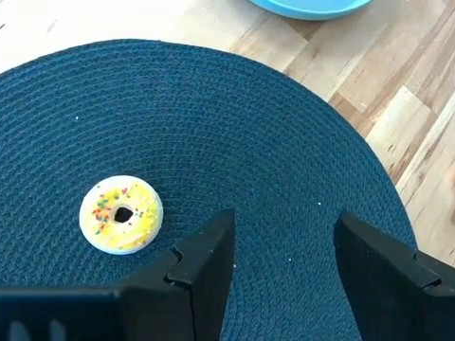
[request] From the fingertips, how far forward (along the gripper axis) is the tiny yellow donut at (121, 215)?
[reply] about 0.084 metres
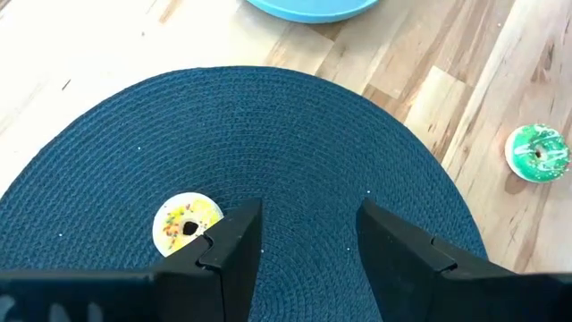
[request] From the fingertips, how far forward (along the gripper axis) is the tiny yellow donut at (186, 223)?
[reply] about 0.086 metres
